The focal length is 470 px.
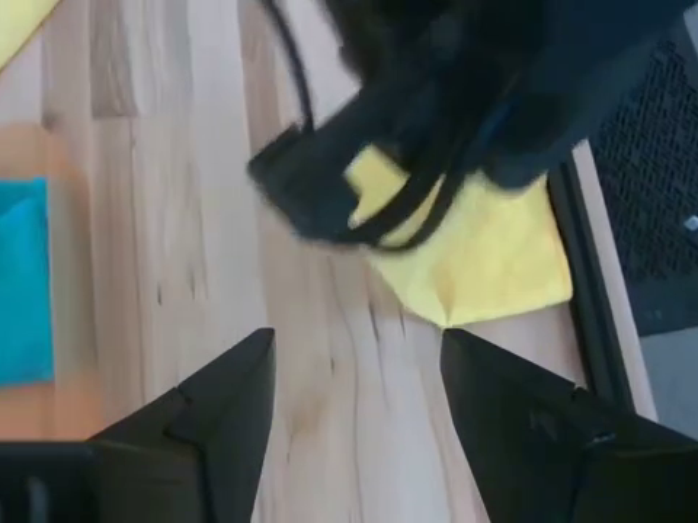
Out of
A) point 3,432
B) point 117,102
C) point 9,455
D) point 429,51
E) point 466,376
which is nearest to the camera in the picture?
point 9,455

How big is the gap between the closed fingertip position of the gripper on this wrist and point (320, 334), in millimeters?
249

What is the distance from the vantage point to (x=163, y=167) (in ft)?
1.231

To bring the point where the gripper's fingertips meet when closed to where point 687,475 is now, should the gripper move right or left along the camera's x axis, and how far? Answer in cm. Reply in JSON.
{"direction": "right", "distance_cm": 3.0}

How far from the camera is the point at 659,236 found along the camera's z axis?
668 millimetres

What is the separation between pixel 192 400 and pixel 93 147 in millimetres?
380

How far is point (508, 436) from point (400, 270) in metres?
0.288

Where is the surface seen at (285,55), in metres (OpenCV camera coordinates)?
(-0.055, -0.176, 0.400)

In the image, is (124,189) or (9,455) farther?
(124,189)

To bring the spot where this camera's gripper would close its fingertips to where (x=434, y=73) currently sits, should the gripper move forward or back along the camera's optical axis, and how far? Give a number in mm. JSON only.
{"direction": "forward", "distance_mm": 57}

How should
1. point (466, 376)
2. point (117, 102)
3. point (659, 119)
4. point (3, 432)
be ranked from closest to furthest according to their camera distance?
1. point (466, 376)
2. point (3, 432)
3. point (117, 102)
4. point (659, 119)

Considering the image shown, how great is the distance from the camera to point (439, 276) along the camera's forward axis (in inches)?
14.32

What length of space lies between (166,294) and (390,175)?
0.644 feet

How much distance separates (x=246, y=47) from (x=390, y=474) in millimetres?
362

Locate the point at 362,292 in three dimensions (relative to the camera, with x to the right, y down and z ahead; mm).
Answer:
(10, 24, 363)

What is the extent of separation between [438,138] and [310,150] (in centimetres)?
5.4

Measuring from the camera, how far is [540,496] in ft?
0.231

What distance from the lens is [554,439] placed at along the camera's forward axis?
0.217 ft

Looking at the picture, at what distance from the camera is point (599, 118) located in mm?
157

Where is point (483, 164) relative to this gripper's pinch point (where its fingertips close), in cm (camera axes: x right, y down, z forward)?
(4.6, -5.4, 6.7)

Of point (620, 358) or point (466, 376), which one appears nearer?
point (466, 376)

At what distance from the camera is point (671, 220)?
2.209ft

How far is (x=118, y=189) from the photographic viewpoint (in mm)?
370

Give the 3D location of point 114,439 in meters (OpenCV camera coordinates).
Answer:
(-0.029, 0.022, 0.057)

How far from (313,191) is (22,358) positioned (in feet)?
0.880

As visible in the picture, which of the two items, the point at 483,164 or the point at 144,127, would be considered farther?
the point at 144,127

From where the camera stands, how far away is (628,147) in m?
0.696
